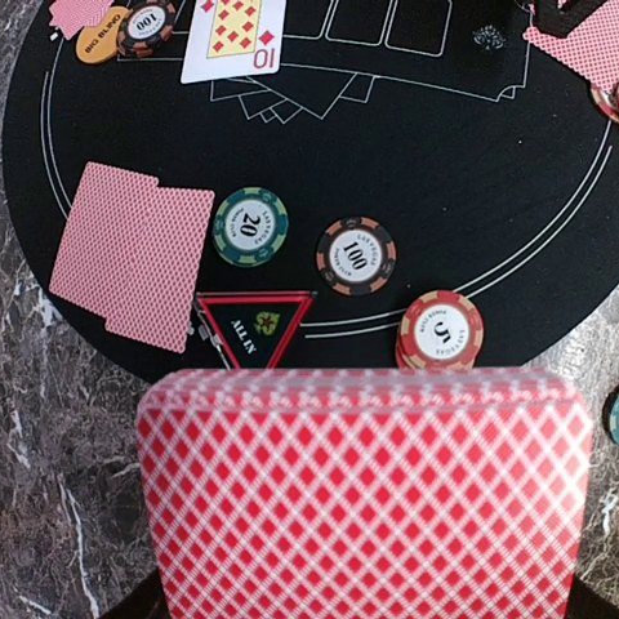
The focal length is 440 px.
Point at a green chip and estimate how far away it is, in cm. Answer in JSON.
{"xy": [252, 218], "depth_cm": 21.9}
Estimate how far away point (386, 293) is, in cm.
22.3
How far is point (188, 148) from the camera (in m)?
0.23
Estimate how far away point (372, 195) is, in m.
0.22
